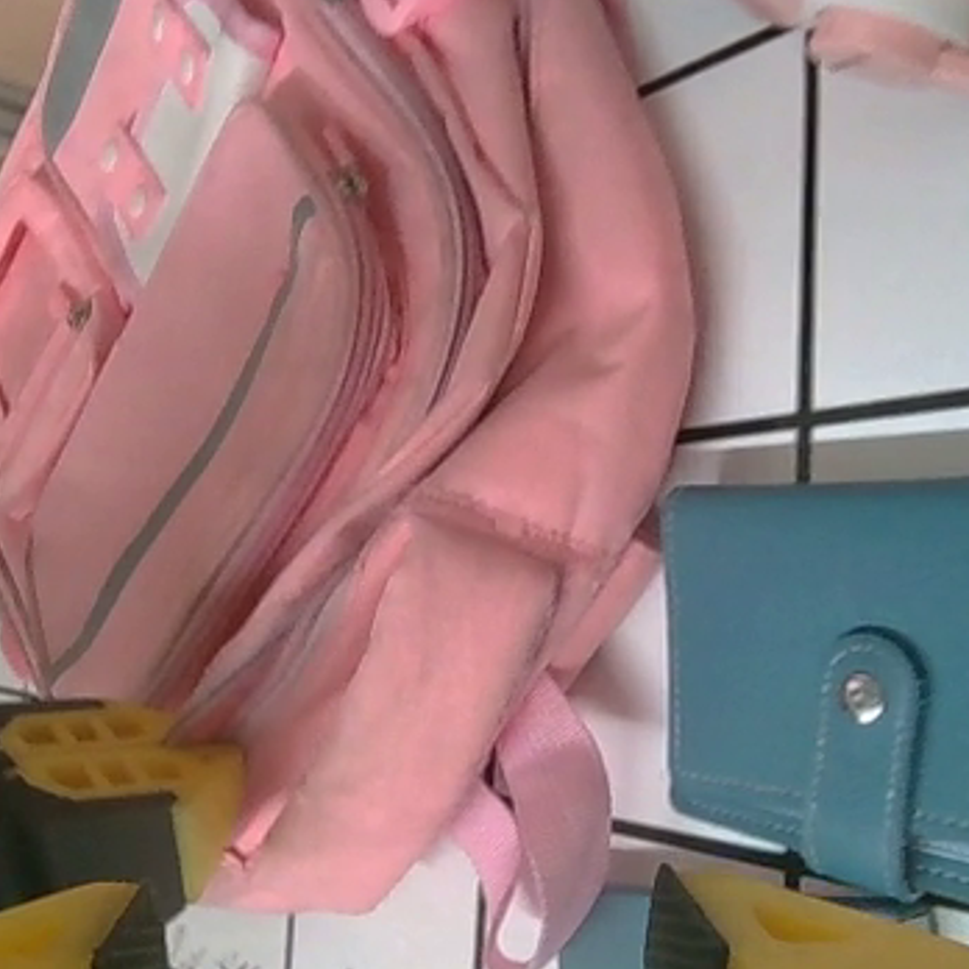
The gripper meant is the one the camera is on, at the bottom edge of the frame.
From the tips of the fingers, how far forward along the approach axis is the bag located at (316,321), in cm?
23.3
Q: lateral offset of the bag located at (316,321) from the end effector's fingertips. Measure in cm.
2.1 to the left
